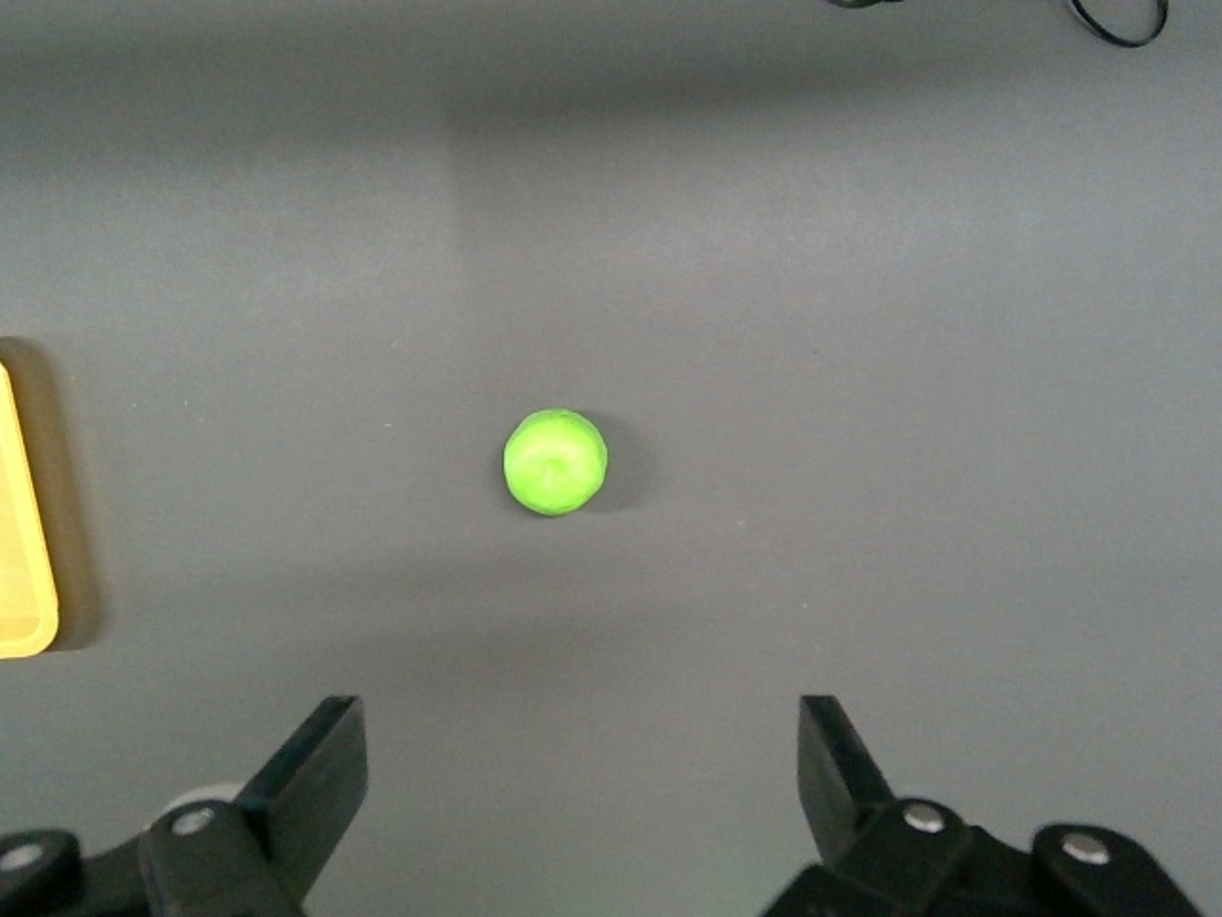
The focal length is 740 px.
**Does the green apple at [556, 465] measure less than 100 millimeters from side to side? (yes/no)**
Yes.

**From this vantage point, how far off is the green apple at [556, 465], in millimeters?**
520 millimeters.

